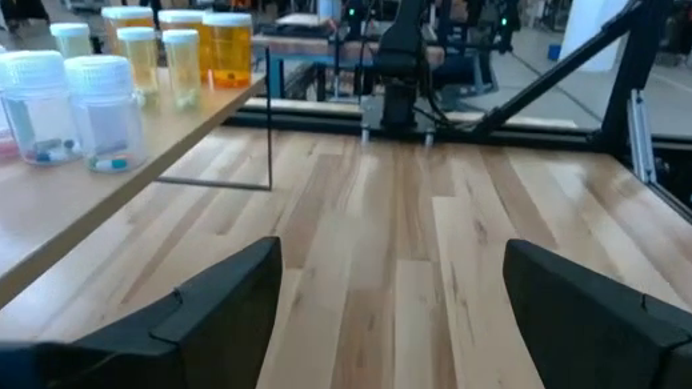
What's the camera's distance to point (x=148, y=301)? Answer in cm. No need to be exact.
37 centimetres
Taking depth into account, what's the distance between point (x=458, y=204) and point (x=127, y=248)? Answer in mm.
370 millimetres
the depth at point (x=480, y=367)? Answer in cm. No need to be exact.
32 centimetres
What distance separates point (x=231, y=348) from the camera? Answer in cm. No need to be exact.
7 centimetres
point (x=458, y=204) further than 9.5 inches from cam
Yes
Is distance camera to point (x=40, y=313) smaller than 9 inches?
No
